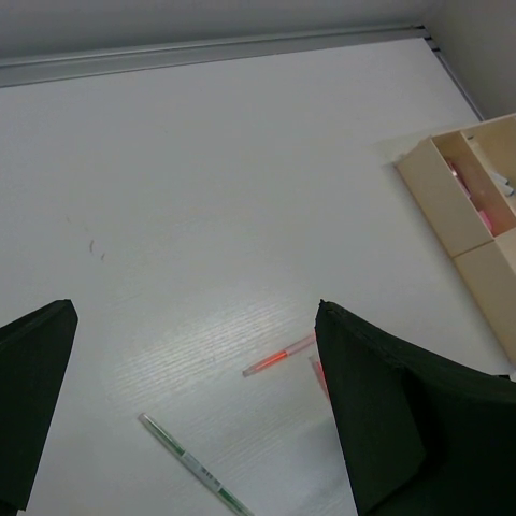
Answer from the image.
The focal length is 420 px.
**Question:** Would it be wrong to deny that the green pen @ column 190, row 464 is to the right of the red pen @ column 280, row 355, from the camera's perspective?
**Answer:** No.

**Question:** If a visual-servo error is the green pen @ column 190, row 464's pixel position minus the red pen @ column 280, row 355's, does the x part of that error point right or left?
**Answer:** Left.

